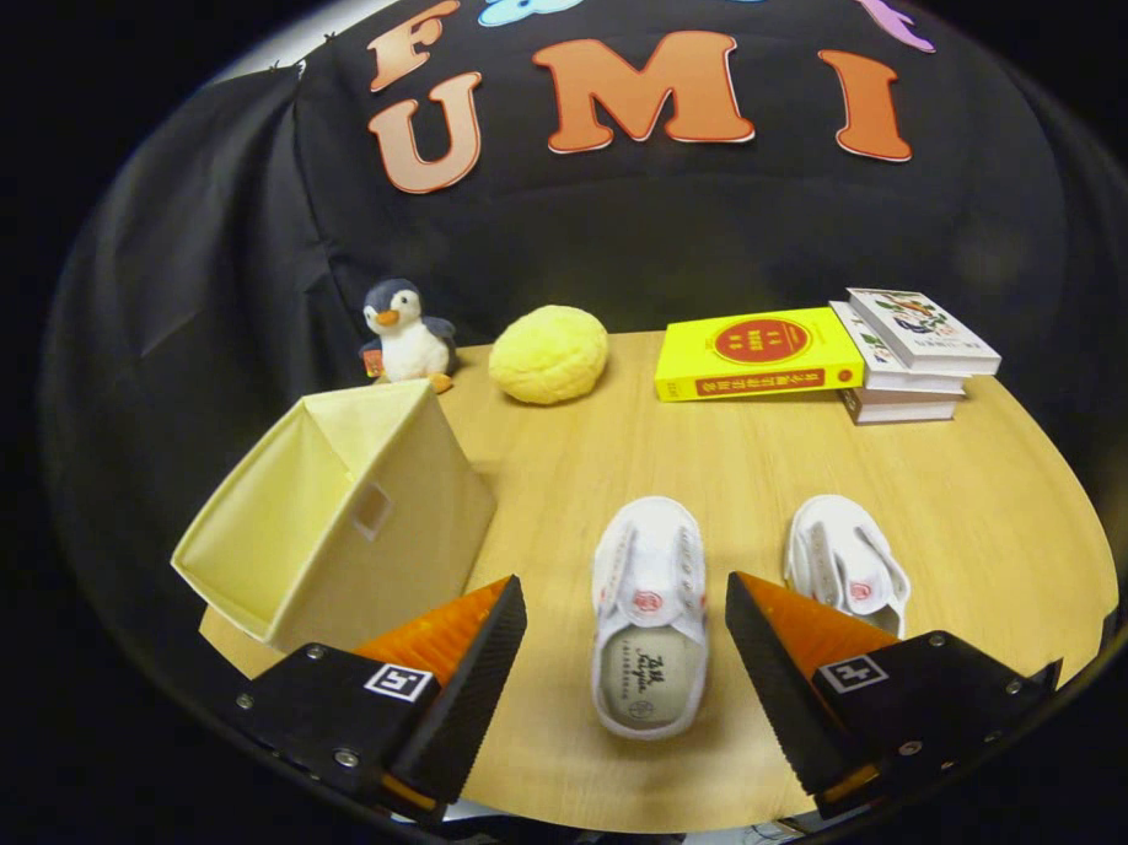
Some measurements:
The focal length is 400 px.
Before the grasp: does the bun fit within a 69 mm grip aperture?
Options: No | Yes
No
Which is the closer of the two, the penguin or the box?
Options: the box | the penguin
the box
Next, the distance between the bun near x=548, y=353 and the penguin near x=407, y=332.
Options: 273 mm | 581 mm
273 mm
